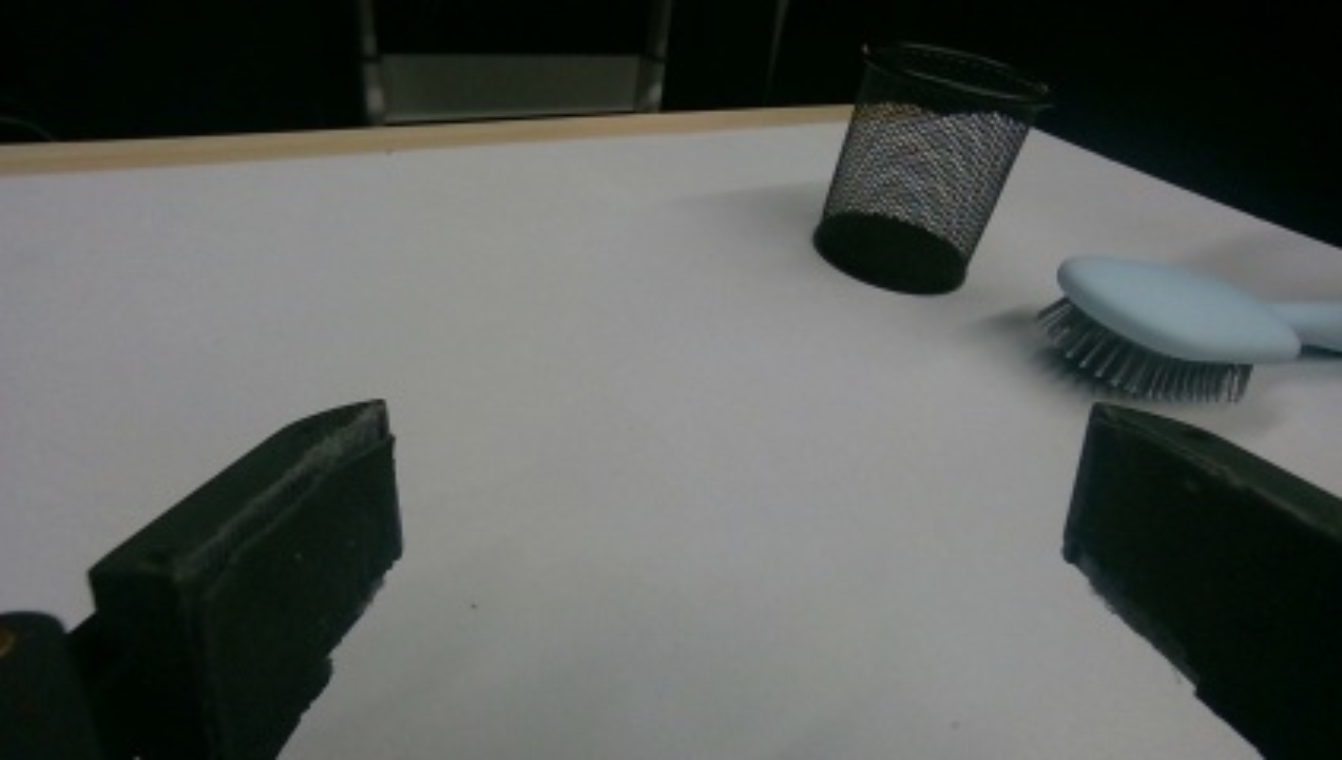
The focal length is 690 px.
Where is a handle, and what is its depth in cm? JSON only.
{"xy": [1311, 315], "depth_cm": 34.0}
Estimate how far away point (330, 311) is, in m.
0.27
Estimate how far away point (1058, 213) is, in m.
0.48
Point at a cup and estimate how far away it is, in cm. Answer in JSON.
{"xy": [947, 106], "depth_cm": 29.5}
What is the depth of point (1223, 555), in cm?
6.9
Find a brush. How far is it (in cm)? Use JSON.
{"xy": [1153, 327], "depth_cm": 27.0}
